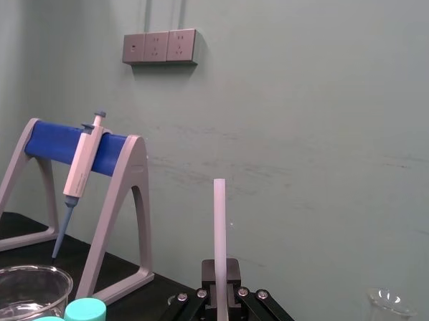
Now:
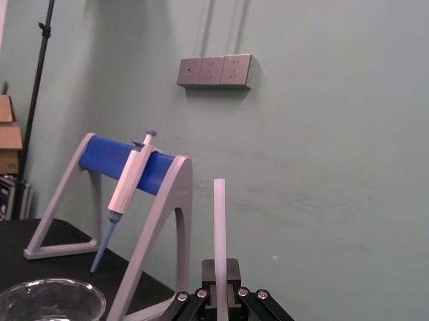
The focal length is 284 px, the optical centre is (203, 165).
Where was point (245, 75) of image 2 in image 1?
[191, 51]
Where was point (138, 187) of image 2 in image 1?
[92, 169]
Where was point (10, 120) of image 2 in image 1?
out of view
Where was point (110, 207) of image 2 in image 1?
[65, 192]
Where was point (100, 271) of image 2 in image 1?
[62, 257]
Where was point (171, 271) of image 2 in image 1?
[132, 249]
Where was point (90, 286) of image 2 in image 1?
[54, 269]
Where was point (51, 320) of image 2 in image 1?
[18, 307]
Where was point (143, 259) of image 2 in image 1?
[105, 240]
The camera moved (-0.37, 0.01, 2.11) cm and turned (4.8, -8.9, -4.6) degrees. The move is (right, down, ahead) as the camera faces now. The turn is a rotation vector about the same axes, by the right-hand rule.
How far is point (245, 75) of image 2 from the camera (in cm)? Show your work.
In image 1: (191, 51)
Lens distortion: small
With the camera's turn undone = (191, 51) rotated by (-4.8, 8.9, 4.6) degrees = (243, 78)
Parallax in y = 78 - 75 = 3 px, too small to triangulate
Estimated depth ≈ 77.0 cm
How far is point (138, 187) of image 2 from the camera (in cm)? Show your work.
In image 1: (92, 169)
Lens distortion: small
With the camera's turn undone = (92, 169) rotated by (-4.8, 8.9, 4.6) degrees = (139, 185)
Parallax in y = 185 - 187 = -2 px, too small to triangulate
Estimated depth ≈ 47.1 cm
